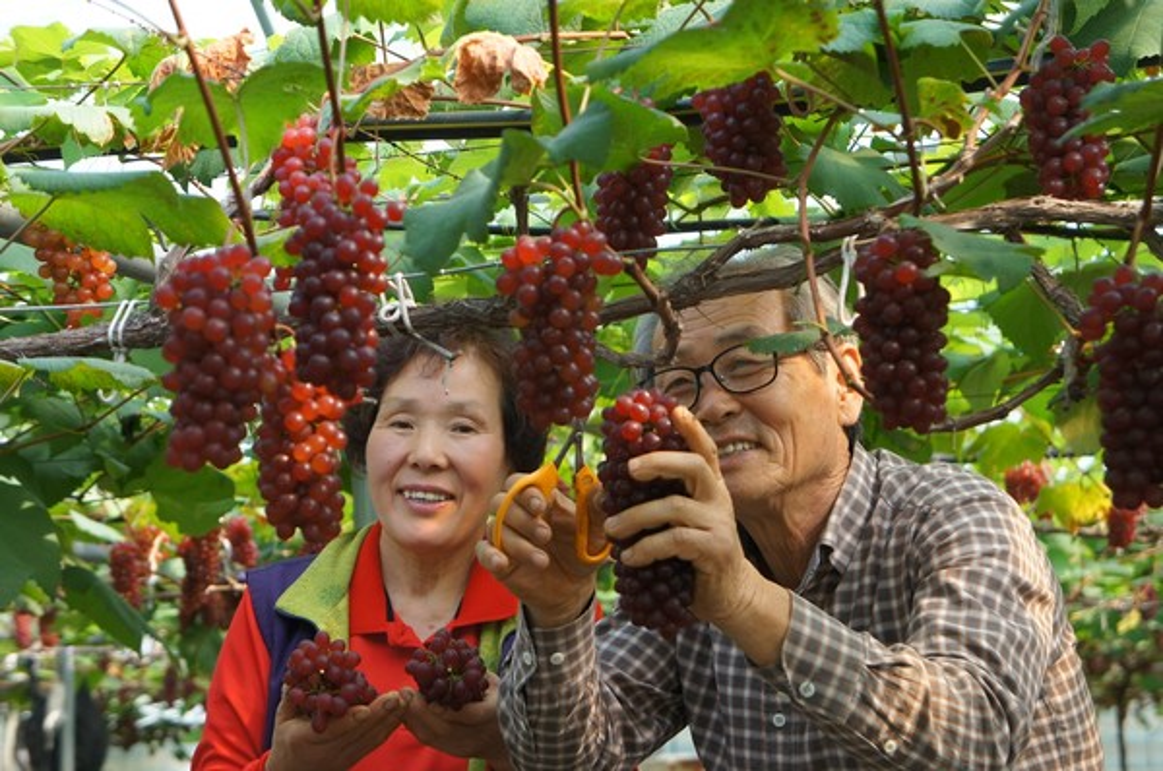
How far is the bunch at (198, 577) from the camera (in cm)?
450.0
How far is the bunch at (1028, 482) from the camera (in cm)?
430.0
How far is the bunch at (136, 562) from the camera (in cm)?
450.0
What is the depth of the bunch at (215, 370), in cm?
187.0
